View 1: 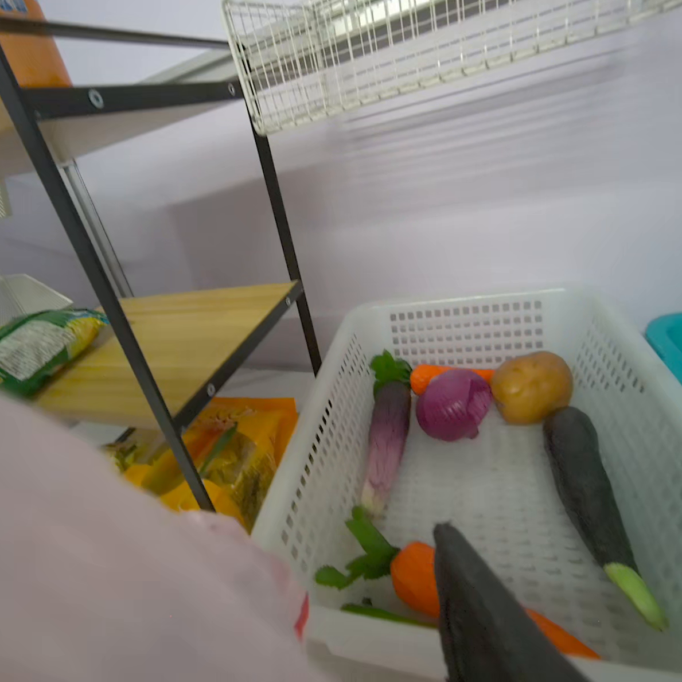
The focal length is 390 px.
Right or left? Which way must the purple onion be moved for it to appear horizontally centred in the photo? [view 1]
left
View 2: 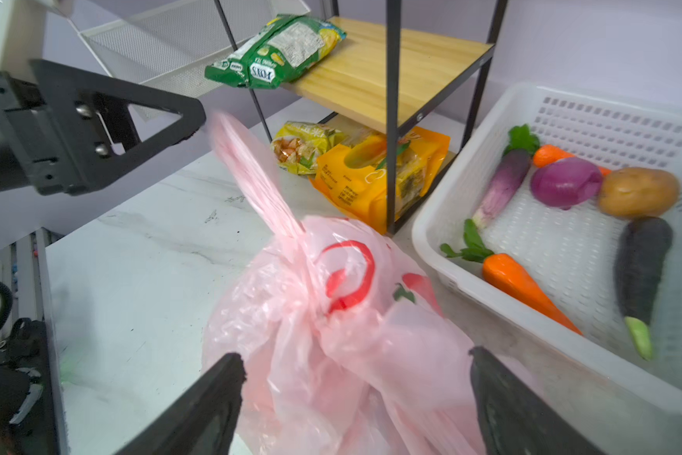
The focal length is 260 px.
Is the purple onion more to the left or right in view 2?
right
